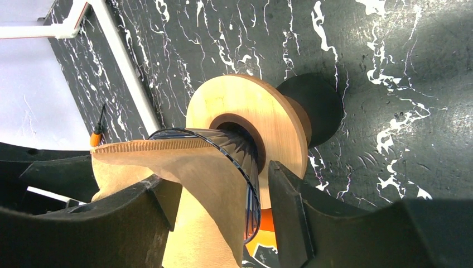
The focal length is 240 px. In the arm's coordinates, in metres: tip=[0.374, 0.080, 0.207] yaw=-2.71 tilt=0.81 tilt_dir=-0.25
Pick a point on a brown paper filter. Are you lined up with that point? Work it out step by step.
Brown paper filter: at (204, 245)
Going straight down, the gripper lands at: (224, 164)
Error right in the picture ≈ 0.006 m, ignoring height (the point only appears left of the landing spot because of the viewpoint)
Error up in the picture ≈ -0.039 m
Picture right, in the arm's axes = (cos(yaw), sin(yaw)) = (cos(-2.71), sin(-2.71)) = (-0.908, -0.418)
Picture up, in the arm's axes = (-sin(yaw), cos(yaw)) = (0.418, -0.908)
Move = error right · picture right + error up · picture up = 0.006 · (-0.908, -0.418) + (-0.039) · (0.418, -0.908) = (-0.022, 0.033) m
New position = tip + move = (0.374, 0.080) + (-0.022, 0.033) = (0.352, 0.113) m
Distance to move = √((-0.022)² + 0.033²) = 0.040 m
Lined up (within 0.02 m)? 0.040 ≥ 0.02, so no
